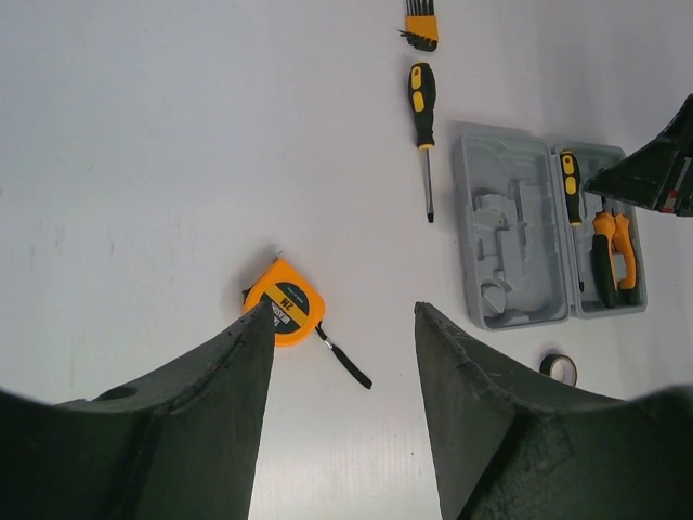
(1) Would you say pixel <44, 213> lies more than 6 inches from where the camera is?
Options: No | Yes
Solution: Yes
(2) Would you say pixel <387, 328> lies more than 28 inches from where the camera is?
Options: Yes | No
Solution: No
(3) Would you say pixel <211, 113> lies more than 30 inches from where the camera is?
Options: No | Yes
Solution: No
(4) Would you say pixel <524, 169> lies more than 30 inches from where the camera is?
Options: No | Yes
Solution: No
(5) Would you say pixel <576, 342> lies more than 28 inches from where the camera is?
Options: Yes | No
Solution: No
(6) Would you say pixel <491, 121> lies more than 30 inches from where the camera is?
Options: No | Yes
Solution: No
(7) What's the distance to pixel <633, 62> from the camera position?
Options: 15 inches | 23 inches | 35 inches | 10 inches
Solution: 23 inches
